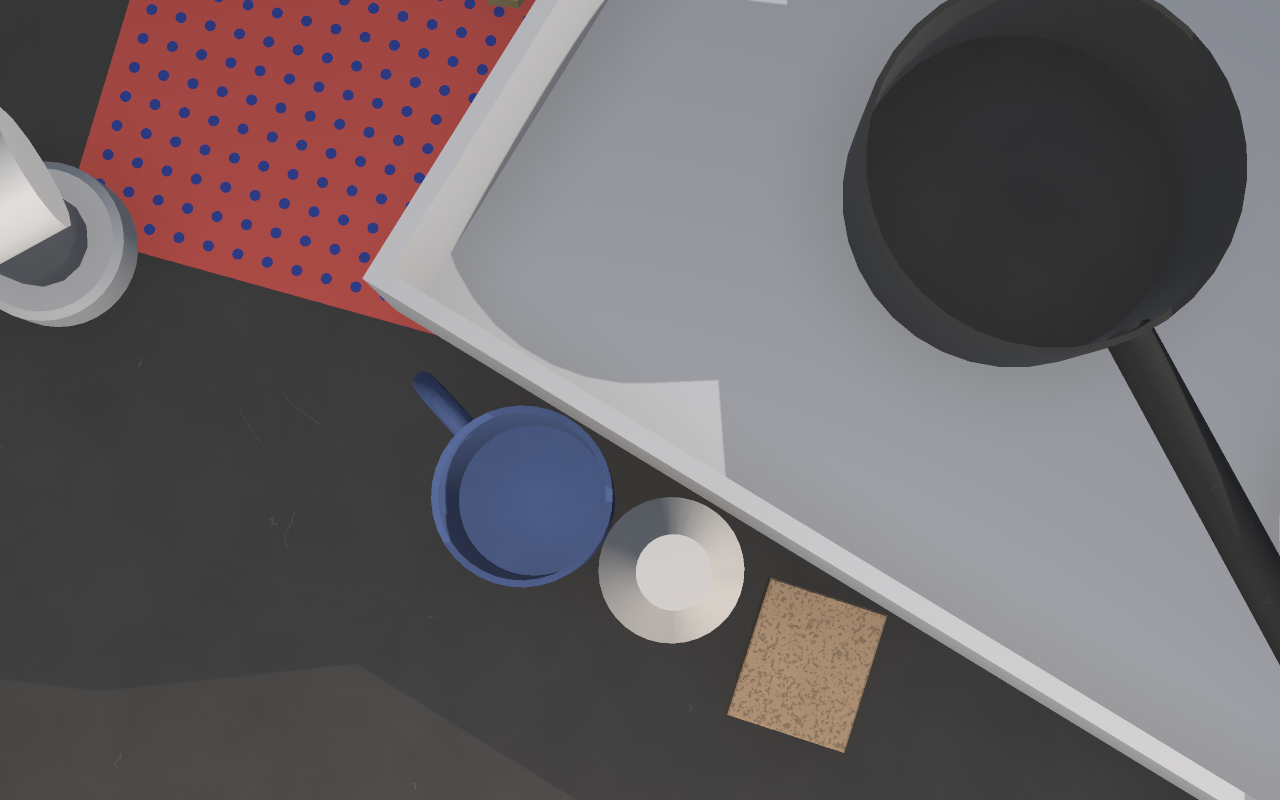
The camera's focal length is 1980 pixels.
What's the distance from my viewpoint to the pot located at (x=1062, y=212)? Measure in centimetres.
95.7 cm.

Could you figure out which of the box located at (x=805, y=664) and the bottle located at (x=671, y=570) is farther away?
The box.

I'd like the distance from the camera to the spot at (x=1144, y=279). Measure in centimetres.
95.5 cm.

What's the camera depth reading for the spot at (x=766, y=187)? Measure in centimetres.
96.1 cm.

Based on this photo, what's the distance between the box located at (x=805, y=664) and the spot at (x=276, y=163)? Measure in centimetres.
35.1 cm.

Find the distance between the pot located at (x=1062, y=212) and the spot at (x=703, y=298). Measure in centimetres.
17.8 cm.

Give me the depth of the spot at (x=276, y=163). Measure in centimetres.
96.5 cm.

